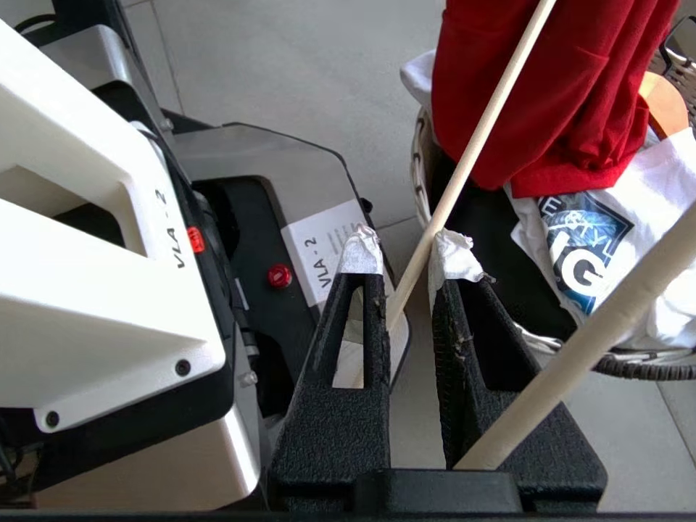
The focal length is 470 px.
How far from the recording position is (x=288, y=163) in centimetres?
59.4

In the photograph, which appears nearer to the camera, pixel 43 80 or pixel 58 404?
pixel 43 80

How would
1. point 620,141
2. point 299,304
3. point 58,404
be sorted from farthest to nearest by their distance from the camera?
point 299,304, point 620,141, point 58,404

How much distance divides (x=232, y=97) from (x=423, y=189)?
0.58 metres

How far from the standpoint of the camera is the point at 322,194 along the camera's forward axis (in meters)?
0.58

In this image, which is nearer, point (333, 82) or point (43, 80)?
point (43, 80)

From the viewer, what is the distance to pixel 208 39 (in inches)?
37.47

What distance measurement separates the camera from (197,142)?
2.041 ft

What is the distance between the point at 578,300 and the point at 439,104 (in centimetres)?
22.1

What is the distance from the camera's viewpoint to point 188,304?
1.017 ft

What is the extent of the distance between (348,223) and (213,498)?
35.1 cm

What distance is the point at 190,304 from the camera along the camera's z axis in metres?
0.32

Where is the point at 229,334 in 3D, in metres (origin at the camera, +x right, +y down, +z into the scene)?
(-0.088, 0.055, 0.354)

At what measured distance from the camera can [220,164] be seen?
1.972 ft

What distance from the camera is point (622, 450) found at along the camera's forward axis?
2.388 feet

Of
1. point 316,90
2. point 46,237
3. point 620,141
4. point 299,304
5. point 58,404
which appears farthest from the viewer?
point 316,90

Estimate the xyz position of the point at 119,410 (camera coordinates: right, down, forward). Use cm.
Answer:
(-15.5, 10.2, 32.4)

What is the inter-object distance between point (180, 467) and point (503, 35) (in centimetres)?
35.5

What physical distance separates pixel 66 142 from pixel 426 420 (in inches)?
25.72

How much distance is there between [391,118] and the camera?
87.5cm

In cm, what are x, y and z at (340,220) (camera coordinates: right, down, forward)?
(-0.9, -4.9, 57.0)

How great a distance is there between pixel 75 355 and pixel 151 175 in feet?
0.46

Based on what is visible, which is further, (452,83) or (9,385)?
(452,83)
